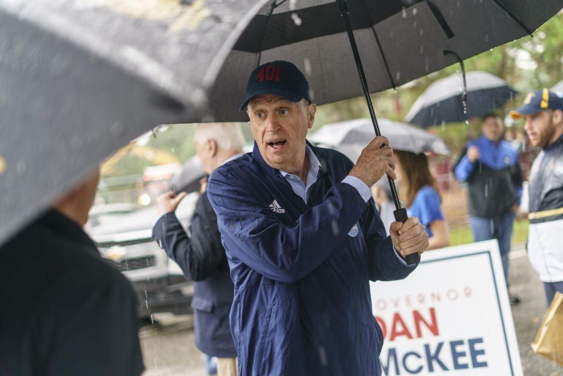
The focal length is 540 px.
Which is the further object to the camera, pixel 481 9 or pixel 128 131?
pixel 481 9

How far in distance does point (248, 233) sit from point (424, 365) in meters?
2.88

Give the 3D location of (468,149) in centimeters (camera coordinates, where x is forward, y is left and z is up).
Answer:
(788, -274, 56)

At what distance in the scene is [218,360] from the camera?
3.93 metres

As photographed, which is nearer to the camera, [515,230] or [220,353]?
[220,353]

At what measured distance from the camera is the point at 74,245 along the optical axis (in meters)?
1.31

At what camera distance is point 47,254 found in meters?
1.25

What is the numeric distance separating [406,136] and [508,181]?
3.05 m

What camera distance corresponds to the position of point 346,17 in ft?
9.15

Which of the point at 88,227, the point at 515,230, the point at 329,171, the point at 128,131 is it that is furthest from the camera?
the point at 515,230

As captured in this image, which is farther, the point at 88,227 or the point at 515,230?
the point at 515,230

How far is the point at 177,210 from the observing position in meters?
9.50

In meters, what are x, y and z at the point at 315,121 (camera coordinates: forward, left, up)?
(24.72, -1.58, 3.04)

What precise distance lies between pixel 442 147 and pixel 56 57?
5.25m

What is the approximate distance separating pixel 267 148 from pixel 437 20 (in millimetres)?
1281

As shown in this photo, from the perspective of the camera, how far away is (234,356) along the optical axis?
3.83 meters

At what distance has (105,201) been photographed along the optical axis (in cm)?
1716

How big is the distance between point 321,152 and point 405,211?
0.55 m

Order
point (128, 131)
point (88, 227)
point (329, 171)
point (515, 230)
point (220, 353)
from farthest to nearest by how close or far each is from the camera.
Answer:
1. point (515, 230)
2. point (88, 227)
3. point (220, 353)
4. point (329, 171)
5. point (128, 131)

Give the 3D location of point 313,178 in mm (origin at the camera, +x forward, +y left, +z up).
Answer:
(2684, -160, 48)

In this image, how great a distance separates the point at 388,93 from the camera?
59.6 ft

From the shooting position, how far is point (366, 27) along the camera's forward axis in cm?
317

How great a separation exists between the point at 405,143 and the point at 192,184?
2.08 metres
